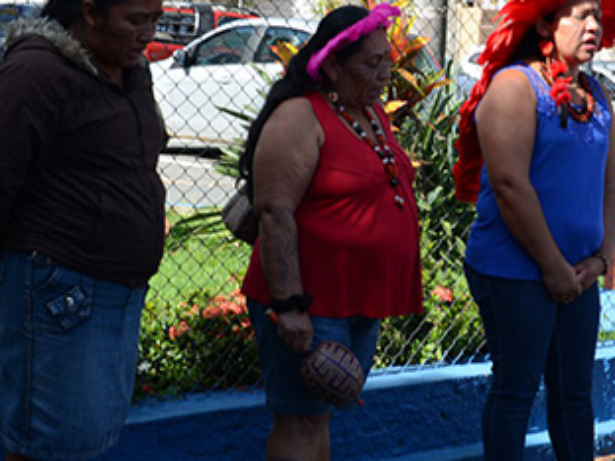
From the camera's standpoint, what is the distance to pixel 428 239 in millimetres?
6138

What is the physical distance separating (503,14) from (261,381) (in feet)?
5.39

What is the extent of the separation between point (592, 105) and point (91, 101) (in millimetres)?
1792

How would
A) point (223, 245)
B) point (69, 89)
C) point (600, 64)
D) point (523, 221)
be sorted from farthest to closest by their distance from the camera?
point (600, 64), point (223, 245), point (523, 221), point (69, 89)

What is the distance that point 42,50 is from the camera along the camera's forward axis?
3.33 m

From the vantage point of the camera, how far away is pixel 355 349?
402 cm

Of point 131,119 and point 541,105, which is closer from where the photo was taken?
point 131,119

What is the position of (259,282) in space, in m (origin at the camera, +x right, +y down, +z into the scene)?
(-0.15, 0.16, 3.95)

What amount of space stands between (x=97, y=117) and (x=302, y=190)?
690 mm

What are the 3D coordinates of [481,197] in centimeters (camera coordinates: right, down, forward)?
(60, -11, 433)

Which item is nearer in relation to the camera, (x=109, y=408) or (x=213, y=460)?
(x=109, y=408)

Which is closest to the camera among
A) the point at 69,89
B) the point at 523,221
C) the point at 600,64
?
the point at 69,89

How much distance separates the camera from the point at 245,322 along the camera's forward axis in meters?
4.83

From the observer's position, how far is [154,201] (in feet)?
11.6

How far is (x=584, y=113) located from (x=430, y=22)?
2.25 metres

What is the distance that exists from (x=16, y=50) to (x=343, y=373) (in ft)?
4.29

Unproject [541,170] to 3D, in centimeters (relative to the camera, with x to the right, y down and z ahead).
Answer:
(78, -20, 417)

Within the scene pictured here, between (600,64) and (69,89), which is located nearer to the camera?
(69,89)

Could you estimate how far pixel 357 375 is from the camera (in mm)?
3788

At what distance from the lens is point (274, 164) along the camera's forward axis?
3.76 metres

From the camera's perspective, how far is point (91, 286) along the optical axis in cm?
340

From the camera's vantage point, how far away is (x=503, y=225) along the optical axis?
422cm

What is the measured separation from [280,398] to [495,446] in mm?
854
